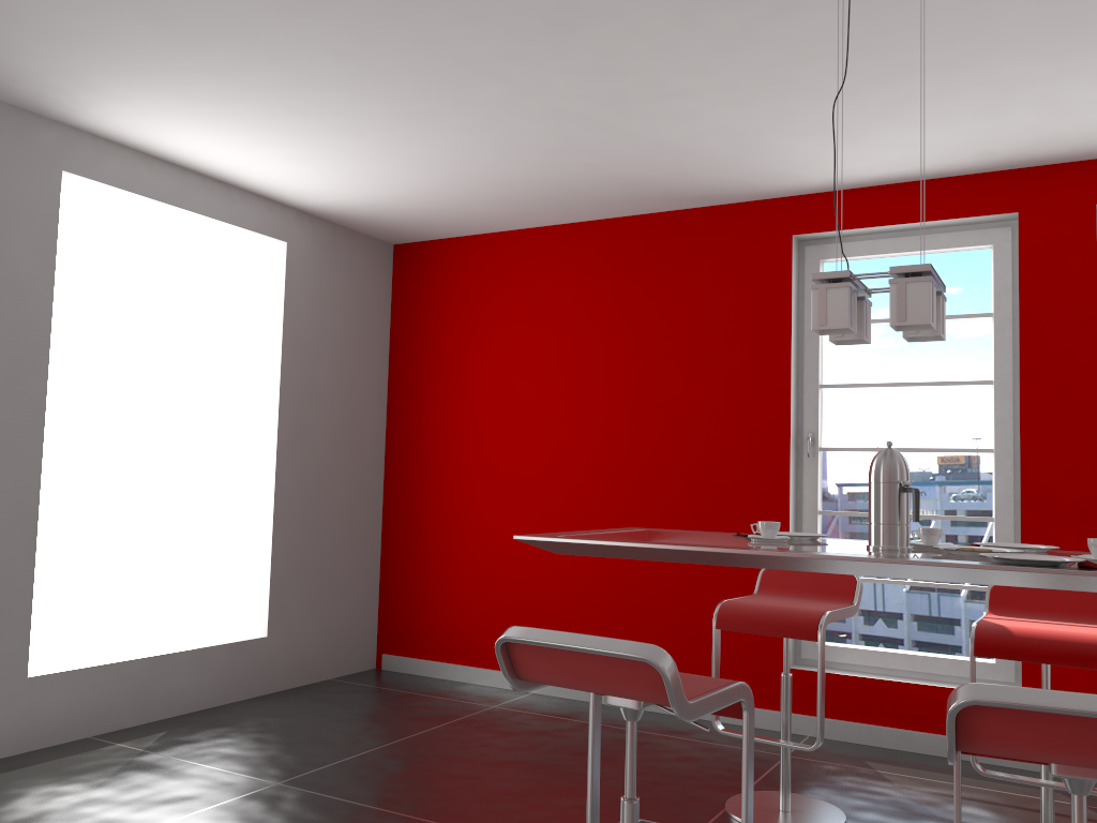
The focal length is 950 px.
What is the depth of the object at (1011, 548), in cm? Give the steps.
Opposite edges: (974, 546), (1057, 546)
True size ≈ 23.0 cm
Size in pixels = 1057 - 974 = 83 px
Distance = focal length · true size / size in pixels = 950 · 23.0 / 83 = 263.3 cm
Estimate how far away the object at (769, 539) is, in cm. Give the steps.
Opposite edges: (747, 538), (791, 538)
True size ≈ 12.6 cm
Size in pixels = 791 - 747 = 44 px
Distance = focal length · true size / size in pixels = 950 · 12.6 / 44 = 272.0 cm
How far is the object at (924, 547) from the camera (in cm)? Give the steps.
Opposite edges: (910, 546), (955, 546)
True size ≈ 12.3 cm
Size in pixels = 955 - 910 = 45 px
Distance = focal length · true size / size in pixels = 950 · 12.3 / 45 = 259.7 cm
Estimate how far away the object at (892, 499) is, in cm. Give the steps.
Opposite edges: (889, 441), (889, 556)
True size ≈ 30.4 cm
Size in pixels = 556 - 441 = 115 px
Distance = focal length · true size / size in pixels = 950 · 30.4 / 115 = 251.1 cm
